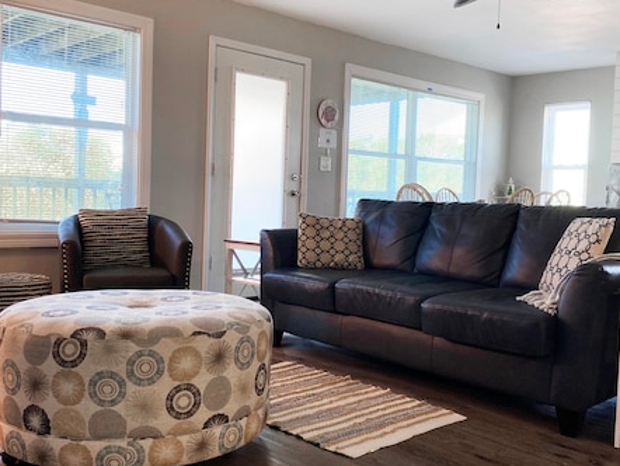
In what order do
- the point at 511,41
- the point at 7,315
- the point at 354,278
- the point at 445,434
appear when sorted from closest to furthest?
the point at 7,315, the point at 445,434, the point at 354,278, the point at 511,41

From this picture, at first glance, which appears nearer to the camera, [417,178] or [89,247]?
[89,247]

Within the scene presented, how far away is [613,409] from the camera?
298 centimetres

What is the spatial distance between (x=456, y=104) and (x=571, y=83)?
1421 millimetres

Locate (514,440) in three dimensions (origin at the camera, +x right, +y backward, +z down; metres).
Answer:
(0.80, -2.55, 0.81)

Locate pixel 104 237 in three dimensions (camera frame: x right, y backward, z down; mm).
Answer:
(-1321, -4275, 31)

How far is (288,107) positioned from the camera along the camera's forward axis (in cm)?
597

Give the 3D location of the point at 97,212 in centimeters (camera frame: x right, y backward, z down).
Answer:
(-139, -435, -13)

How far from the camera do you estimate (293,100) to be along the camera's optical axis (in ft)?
19.7

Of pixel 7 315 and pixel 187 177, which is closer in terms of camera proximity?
pixel 7 315

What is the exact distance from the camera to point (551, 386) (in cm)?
264

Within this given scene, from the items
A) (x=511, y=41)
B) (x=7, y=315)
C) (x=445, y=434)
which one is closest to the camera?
(x=7, y=315)

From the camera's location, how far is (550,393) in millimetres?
2639

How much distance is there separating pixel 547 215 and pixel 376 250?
114cm

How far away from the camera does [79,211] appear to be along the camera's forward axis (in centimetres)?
443

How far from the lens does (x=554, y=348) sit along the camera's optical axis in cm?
263

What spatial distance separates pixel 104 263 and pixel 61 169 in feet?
2.85

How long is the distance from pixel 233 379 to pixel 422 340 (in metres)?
1.28

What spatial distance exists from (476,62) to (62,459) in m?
6.78

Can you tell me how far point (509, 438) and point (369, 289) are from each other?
1.11m

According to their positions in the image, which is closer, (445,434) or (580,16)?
(445,434)

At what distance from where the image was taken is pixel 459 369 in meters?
2.98

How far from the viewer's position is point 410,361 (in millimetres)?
3224
